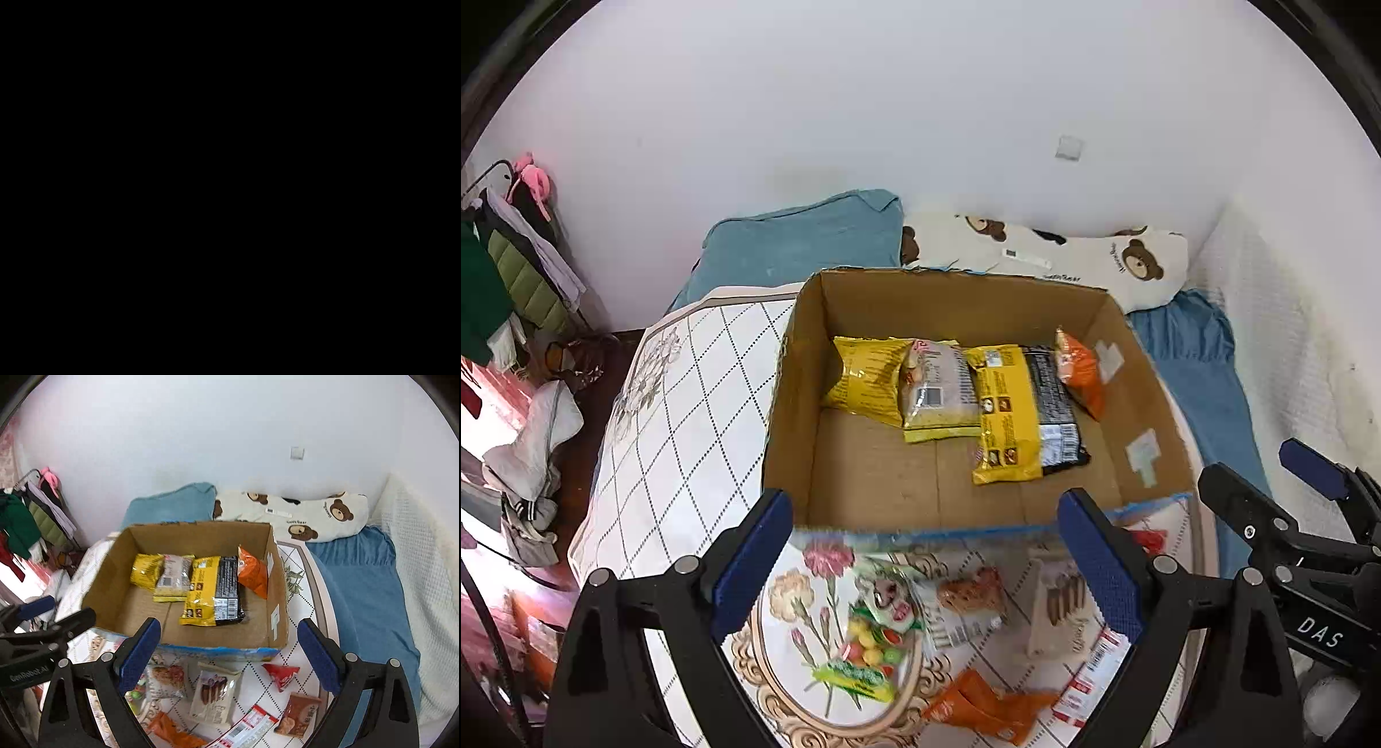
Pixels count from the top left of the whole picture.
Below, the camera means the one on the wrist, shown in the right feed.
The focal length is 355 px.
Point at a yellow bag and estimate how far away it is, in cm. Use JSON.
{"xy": [862, 380], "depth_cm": 32.8}
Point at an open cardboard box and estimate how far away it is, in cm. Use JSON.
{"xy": [792, 403], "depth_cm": 26.5}
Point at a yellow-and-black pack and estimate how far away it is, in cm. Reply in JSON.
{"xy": [1020, 413], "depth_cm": 32.7}
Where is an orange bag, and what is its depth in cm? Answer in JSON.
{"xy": [1079, 375], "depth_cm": 34.6}
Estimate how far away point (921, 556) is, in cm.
28.9
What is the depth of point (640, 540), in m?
0.253
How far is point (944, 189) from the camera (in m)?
1.184
